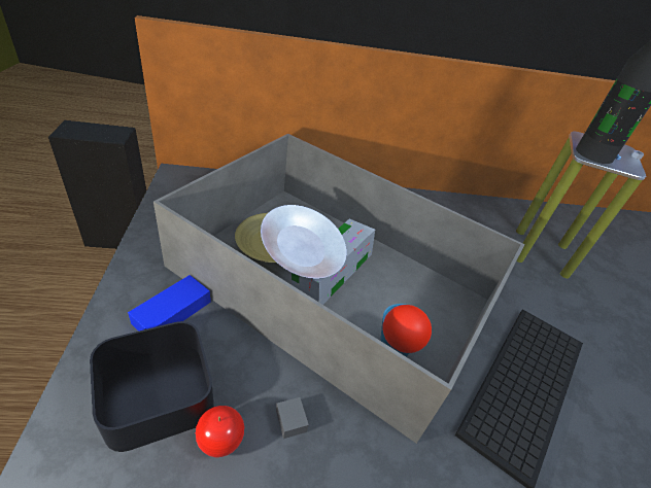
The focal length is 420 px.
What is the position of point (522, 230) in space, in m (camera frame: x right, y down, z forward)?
(0.535, -0.038, 1.135)

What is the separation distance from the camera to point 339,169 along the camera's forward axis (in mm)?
997

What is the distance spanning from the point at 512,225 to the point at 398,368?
0.740 metres

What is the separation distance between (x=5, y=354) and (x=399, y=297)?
61.34 inches

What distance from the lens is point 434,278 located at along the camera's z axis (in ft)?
3.168

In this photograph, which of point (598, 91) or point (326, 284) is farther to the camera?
point (598, 91)

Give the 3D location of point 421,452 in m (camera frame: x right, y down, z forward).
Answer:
(0.153, 0.332, 0.667)

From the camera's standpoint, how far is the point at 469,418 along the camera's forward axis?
0.706 metres

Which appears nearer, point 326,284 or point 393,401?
point 393,401

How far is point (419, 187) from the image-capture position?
1248 mm

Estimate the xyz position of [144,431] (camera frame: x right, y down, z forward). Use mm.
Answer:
(-257, 267, 596)

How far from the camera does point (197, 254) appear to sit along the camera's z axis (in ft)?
2.564

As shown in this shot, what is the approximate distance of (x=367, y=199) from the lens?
0.993m

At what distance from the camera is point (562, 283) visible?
1.017m

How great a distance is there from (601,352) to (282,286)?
690 mm

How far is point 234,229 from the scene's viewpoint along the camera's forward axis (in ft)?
3.285

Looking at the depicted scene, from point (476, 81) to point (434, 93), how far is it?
0.104 metres

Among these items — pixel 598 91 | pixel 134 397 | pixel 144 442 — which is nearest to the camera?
pixel 144 442

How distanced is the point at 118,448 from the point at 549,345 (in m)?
0.792

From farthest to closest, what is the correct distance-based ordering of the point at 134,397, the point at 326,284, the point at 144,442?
the point at 326,284 > the point at 134,397 > the point at 144,442

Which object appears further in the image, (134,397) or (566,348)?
(566,348)

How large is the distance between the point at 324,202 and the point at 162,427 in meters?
0.645

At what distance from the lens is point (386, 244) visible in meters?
1.029
